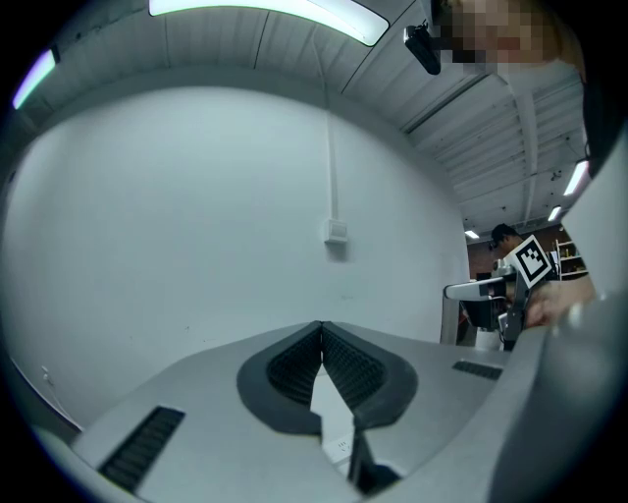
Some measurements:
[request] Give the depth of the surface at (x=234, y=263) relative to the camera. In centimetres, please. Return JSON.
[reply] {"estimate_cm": 44.0}
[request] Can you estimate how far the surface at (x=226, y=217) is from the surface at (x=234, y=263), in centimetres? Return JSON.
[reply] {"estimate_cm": 15.8}
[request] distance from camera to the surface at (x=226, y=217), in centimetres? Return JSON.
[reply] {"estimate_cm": 44.7}
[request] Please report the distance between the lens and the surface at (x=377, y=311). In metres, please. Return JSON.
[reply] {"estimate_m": 0.638}
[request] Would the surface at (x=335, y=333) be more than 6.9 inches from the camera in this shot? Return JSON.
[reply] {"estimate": false}
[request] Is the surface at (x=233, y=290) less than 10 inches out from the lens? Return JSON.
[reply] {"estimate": false}
